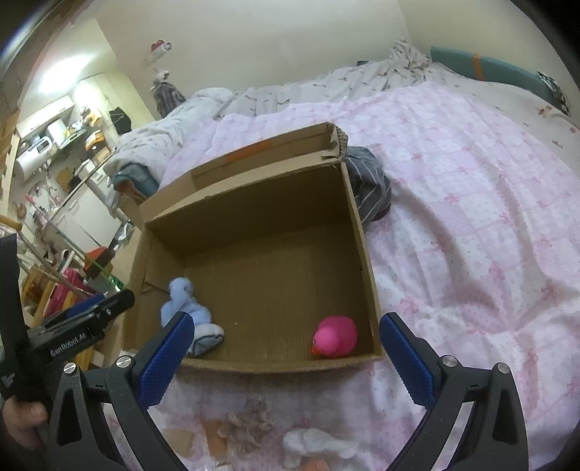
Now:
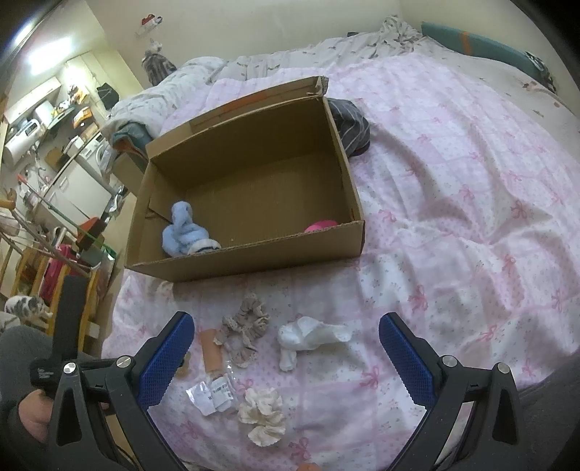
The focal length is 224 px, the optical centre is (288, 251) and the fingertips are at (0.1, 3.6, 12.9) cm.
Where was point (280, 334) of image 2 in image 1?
[285, 442]
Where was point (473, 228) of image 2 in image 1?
[499, 315]
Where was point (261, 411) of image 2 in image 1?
out of view
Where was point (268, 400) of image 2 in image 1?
out of view
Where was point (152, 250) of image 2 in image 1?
[150, 329]
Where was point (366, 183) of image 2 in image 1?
[387, 263]
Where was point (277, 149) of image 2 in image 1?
[286, 220]
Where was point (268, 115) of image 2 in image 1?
[279, 183]
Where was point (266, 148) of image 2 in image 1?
[275, 218]
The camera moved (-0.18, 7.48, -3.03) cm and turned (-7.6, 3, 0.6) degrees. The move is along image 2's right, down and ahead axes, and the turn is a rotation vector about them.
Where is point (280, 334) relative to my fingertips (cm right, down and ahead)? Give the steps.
In image 1: (285, 442)
Lens distortion: too large to triangulate
Depth ≈ 19.8 cm
Right of the camera ≈ -0.7 cm
Down from the camera ≈ 7.7 cm
Offset = (right, down, depth) − fingertips = (-0.7, 7.7, 19.8) − (0.1, 3.6, 12.9) = (-0.8, 4.1, 6.9) cm
Between the fingers? no
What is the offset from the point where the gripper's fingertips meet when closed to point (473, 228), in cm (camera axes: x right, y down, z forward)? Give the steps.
In image 1: (499, 315)
Lens distortion: too large to triangulate
Depth ≈ 20.1 cm
Right of the camera ≈ 22.5 cm
Down from the camera ≈ -2.9 cm
Offset = (right, down, depth) − fingertips = (22.5, -2.9, 20.1) − (0.1, 3.6, 12.9) = (22.4, -6.5, 7.2) cm
Between the fingers? no
